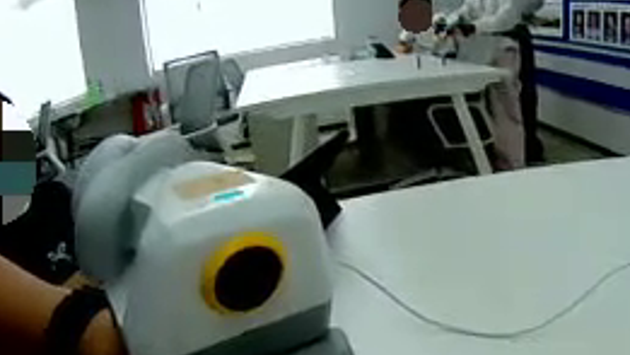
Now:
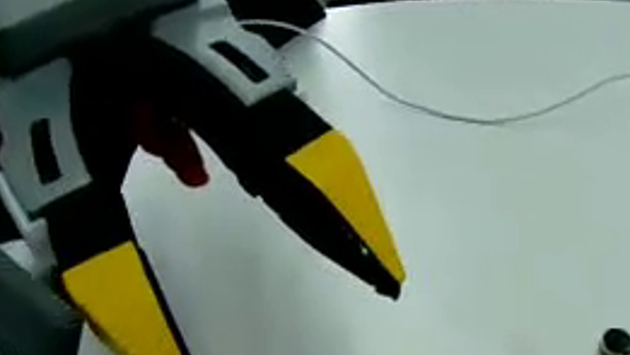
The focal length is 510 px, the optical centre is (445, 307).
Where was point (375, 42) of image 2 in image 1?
[397, 252]
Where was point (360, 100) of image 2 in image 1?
[397, 319]
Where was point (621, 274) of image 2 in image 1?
out of view
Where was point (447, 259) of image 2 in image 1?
out of view
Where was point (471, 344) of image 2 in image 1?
out of view
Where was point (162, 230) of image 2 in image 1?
out of view
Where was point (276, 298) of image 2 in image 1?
out of view
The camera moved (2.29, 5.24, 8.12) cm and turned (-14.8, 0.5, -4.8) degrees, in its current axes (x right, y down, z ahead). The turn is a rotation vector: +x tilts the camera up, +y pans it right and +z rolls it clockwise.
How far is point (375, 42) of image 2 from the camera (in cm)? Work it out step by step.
Same point in image 1: (397, 252)
Lens distortion: too large to triangulate
Depth by eye ≈ 49.3 cm
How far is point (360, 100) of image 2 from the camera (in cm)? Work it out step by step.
Same point in image 1: (397, 319)
Lens distortion: too large to triangulate
Depth by eye ≈ 38.5 cm
